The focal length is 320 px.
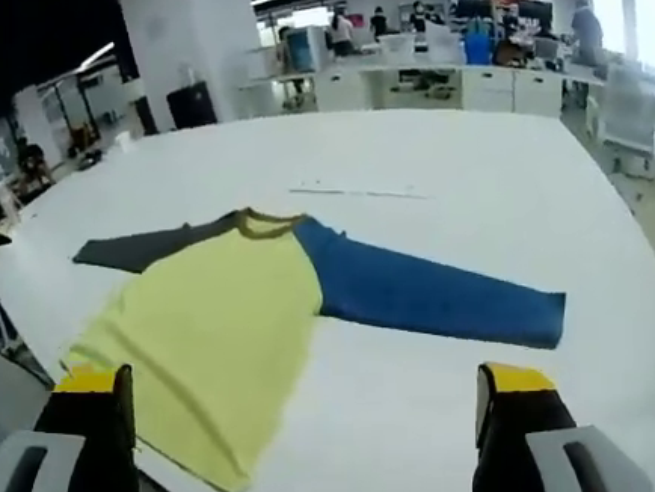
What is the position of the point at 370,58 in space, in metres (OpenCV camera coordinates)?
(0.412, -1.671, 2.495)

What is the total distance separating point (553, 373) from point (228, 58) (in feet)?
10.964

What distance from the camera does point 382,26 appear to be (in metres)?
5.344

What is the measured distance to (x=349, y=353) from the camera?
33.8cm

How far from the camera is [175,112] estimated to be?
2.581m

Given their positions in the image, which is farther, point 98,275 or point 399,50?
point 399,50

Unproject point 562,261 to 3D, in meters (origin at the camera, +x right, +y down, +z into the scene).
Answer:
(0.341, 0.028, 0.372)

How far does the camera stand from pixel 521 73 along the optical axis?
5.554 ft

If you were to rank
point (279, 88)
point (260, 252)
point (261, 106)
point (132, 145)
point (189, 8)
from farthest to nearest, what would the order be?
point (279, 88) > point (261, 106) > point (189, 8) > point (132, 145) > point (260, 252)

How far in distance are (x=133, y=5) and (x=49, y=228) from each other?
305.0 centimetres

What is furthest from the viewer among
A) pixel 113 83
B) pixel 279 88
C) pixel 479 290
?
pixel 113 83

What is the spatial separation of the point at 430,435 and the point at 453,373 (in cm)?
7.2

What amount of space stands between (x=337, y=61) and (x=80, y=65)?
517.6 cm

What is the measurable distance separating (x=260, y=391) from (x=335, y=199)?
397mm

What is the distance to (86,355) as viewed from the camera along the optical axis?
36.5cm

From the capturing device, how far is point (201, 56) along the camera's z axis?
2.424 metres

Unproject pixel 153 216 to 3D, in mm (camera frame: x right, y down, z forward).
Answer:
(-425, -69, 698)

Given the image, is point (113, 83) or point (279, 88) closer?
point (279, 88)

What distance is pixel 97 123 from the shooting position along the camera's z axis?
4.526 m

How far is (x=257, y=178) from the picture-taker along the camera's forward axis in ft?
2.480

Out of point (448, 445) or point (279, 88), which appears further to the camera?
point (279, 88)

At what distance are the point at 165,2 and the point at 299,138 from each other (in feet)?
9.030

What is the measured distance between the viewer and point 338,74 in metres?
2.208
